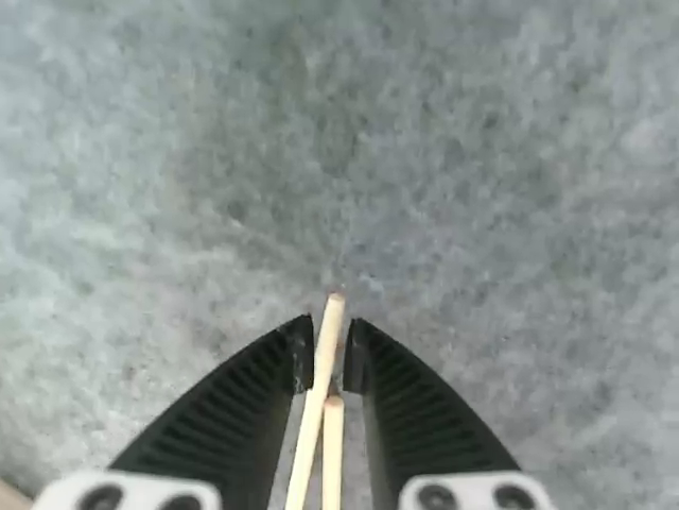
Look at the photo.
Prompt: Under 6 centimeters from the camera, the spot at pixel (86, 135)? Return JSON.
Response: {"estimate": false}

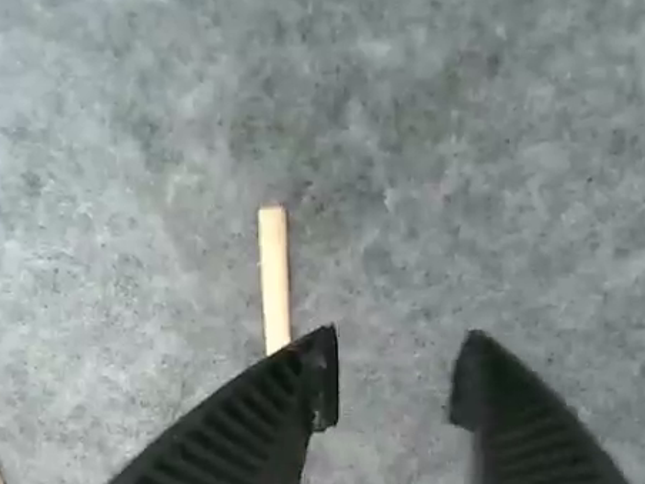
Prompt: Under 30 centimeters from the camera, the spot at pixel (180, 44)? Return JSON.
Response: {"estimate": true}

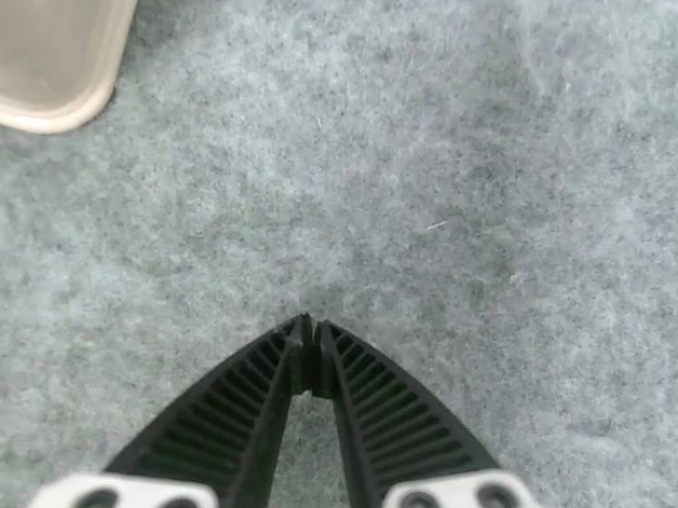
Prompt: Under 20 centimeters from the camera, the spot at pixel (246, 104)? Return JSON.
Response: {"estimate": true}

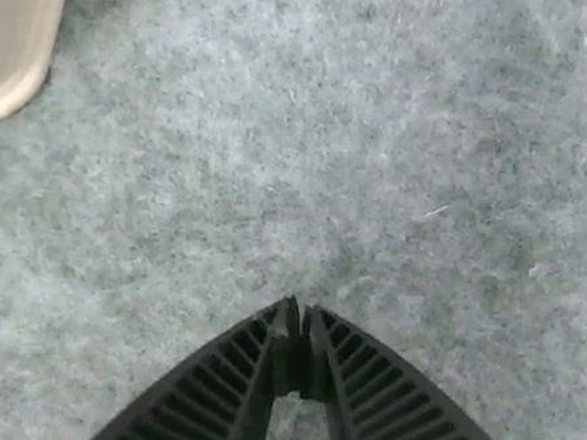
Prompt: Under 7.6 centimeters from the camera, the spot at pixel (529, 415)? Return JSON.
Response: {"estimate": false}

